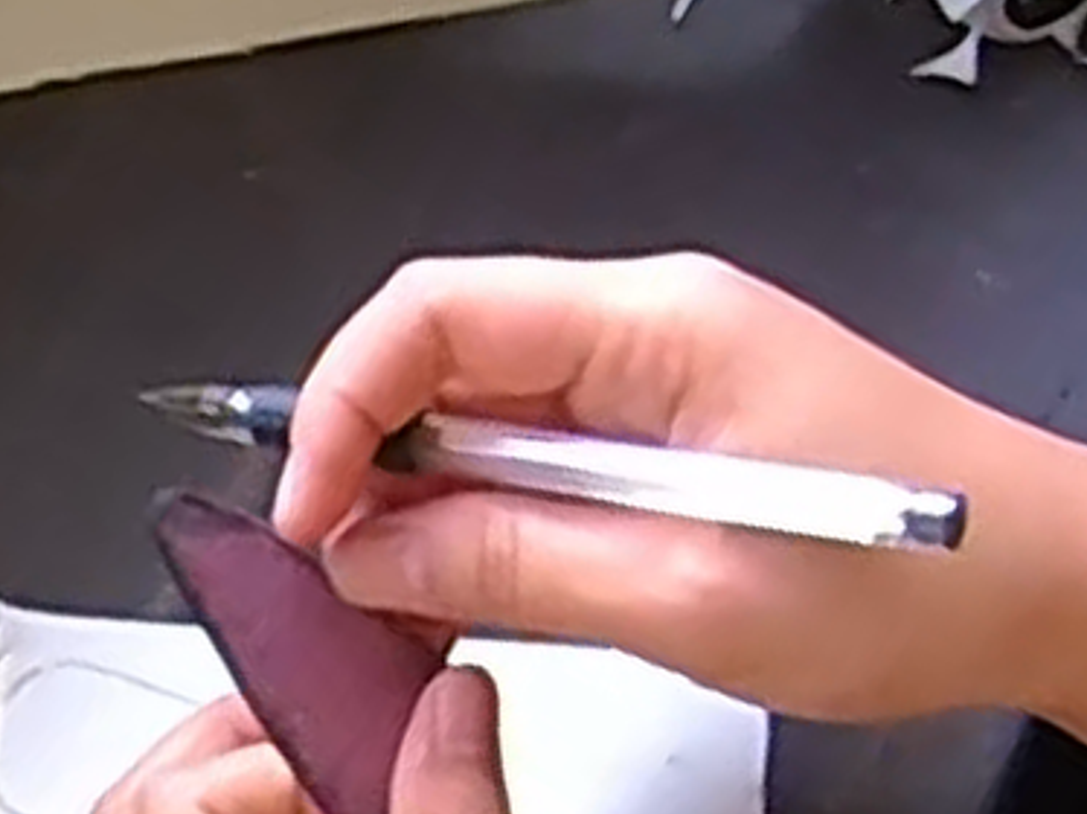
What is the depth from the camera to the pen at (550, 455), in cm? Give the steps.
Opposite edges: (139, 399), (962, 526)
Physical size parallel to the image plane ≈ 12.3 cm
Size in pixels = √((962 − 139)² + (526 − 399)²) = 833 px
Focal length ≈ 2010 px
Distance = focal length × physical size / size in pixels = 2010 × 12.3 / 833 = 29.7 cm
